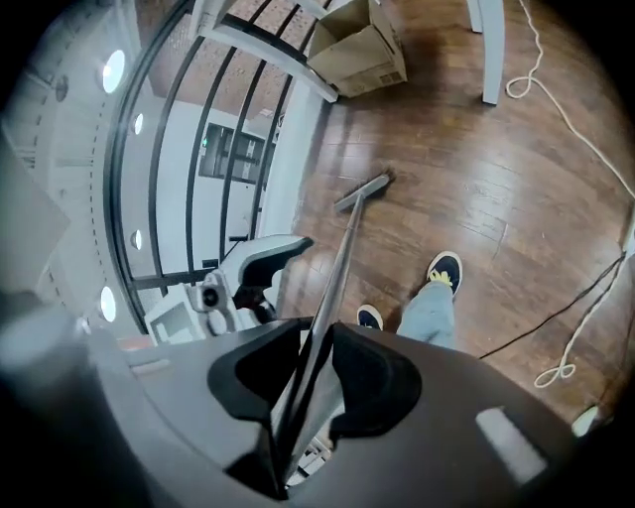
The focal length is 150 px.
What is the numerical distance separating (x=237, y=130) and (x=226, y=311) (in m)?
0.81

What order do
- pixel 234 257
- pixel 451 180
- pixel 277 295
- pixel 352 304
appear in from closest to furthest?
pixel 234 257, pixel 451 180, pixel 352 304, pixel 277 295

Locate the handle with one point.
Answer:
(337, 268)

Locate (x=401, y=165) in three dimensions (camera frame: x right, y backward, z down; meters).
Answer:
(0.295, -0.453, -0.305)

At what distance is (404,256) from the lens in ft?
1.61

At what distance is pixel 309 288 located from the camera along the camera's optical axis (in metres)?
0.86

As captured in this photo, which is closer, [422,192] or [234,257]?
[234,257]

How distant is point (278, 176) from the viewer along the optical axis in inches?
31.08

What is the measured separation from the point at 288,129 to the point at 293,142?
0.272ft

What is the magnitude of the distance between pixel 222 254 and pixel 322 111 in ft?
3.17

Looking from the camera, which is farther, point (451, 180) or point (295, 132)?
point (295, 132)

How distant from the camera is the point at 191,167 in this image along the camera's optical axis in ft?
1.63

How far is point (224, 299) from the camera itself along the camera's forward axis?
148 millimetres

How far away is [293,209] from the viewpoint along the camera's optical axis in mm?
879

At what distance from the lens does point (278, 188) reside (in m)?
0.81

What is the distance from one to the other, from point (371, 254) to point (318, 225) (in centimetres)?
30.9

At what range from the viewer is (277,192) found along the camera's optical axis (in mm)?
823

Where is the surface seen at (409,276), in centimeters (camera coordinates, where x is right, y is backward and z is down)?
(32.3, -48.3, 8.9)
